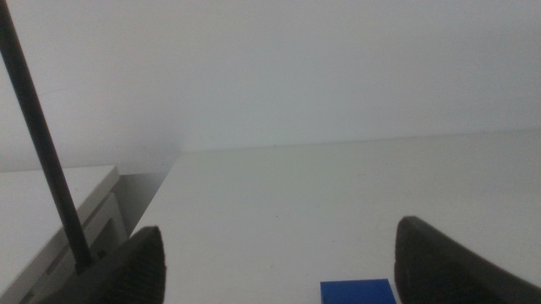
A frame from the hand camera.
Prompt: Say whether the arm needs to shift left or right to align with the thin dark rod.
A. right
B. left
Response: B.

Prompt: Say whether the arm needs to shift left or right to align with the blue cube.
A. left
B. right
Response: B.

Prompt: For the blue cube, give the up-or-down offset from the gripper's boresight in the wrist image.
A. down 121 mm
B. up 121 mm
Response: A.

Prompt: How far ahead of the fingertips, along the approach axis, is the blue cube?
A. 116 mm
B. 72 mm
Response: A.

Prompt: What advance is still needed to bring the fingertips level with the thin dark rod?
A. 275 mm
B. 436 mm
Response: A.

